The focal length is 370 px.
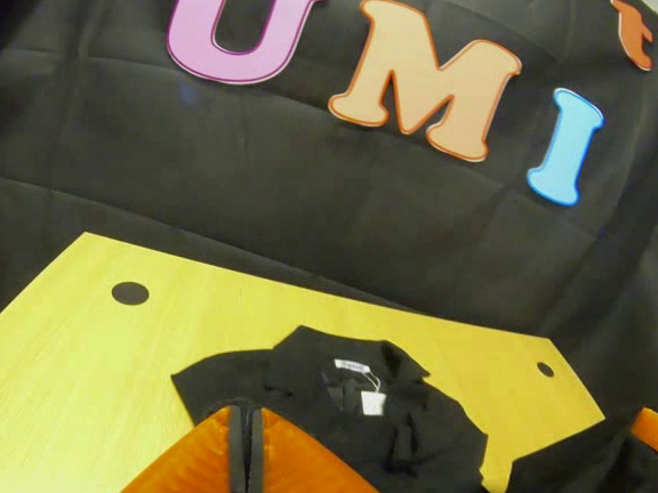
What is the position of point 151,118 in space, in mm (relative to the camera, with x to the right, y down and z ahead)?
(-321, -282, 581)

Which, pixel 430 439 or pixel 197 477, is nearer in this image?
pixel 197 477

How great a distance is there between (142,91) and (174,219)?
0.30 meters

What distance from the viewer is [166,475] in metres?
0.08

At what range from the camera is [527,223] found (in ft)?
2.31

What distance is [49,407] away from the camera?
0.22 m

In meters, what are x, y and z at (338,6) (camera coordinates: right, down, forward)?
(0.047, -0.483, 0.511)

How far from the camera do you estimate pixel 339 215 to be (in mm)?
695

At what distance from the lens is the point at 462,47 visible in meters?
0.54

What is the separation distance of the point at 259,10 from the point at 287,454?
704mm

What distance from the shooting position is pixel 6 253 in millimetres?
609

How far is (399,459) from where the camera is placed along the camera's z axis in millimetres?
301

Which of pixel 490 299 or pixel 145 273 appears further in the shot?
pixel 490 299

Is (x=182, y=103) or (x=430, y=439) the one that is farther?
(x=182, y=103)

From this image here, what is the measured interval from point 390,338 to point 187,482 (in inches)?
20.36

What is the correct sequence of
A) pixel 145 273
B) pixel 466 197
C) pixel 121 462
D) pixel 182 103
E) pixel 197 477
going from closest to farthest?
pixel 197 477 < pixel 121 462 < pixel 145 273 < pixel 182 103 < pixel 466 197

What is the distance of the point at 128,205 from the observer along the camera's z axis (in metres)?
0.65

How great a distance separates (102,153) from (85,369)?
519 millimetres

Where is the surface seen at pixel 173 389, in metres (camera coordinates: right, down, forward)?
(-0.152, 0.167, 0.314)

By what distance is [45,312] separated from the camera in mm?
324

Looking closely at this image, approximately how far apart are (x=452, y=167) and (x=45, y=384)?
2.393 feet

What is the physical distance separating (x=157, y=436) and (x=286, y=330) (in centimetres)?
25.8

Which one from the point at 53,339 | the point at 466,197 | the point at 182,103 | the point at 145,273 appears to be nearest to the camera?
the point at 53,339
